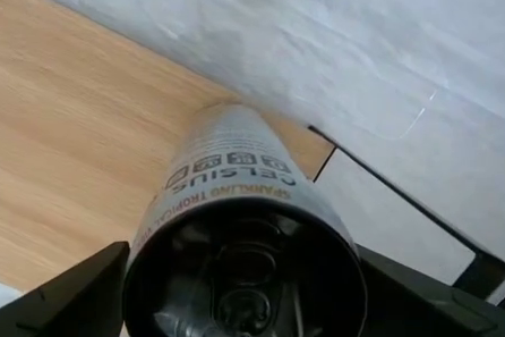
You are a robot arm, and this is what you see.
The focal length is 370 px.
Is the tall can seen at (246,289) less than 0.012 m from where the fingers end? no
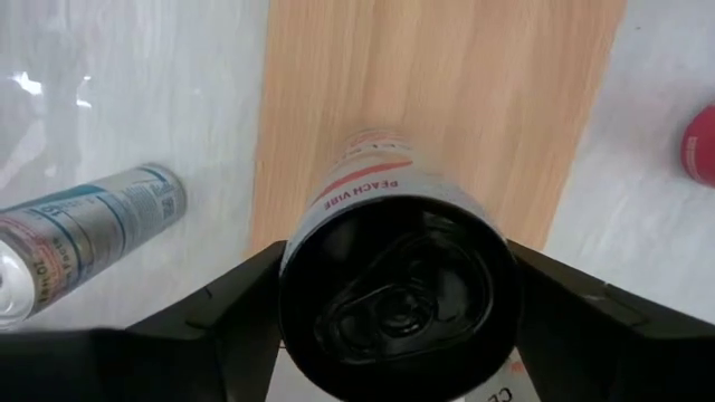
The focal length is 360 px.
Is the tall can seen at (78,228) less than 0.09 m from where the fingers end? no
